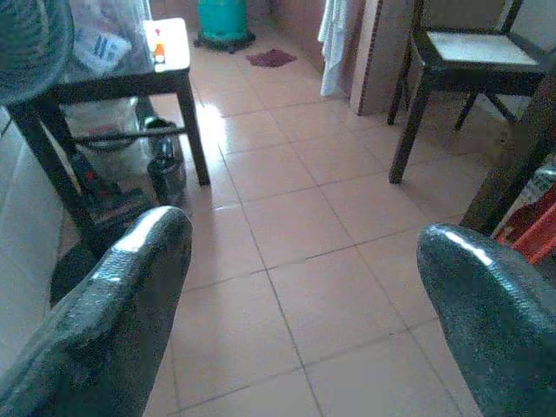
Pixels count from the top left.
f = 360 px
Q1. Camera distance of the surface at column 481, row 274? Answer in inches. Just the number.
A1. 3.0

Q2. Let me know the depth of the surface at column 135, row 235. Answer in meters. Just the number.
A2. 0.081

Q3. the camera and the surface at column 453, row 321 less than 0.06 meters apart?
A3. no

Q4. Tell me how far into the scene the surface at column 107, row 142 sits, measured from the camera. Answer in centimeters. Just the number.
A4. 105.2

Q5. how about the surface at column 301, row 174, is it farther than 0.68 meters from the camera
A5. yes

